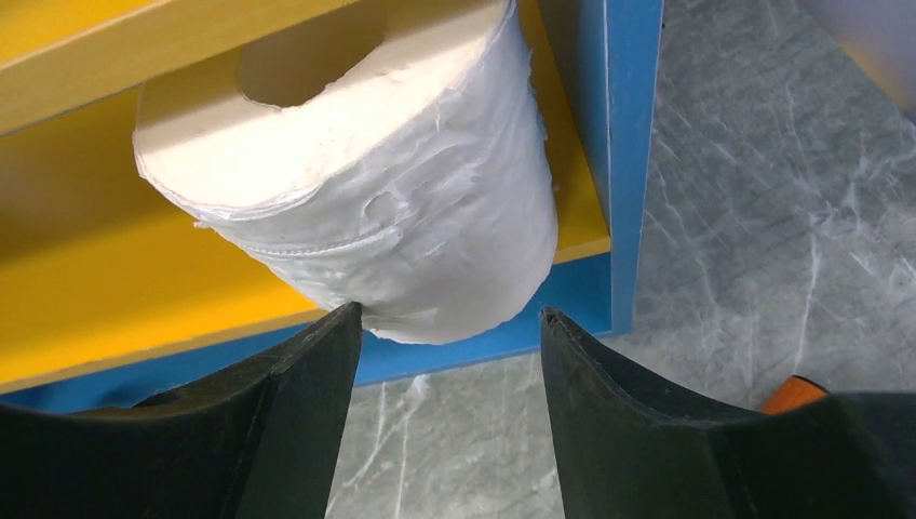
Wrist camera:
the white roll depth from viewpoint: 10.1 centimetres
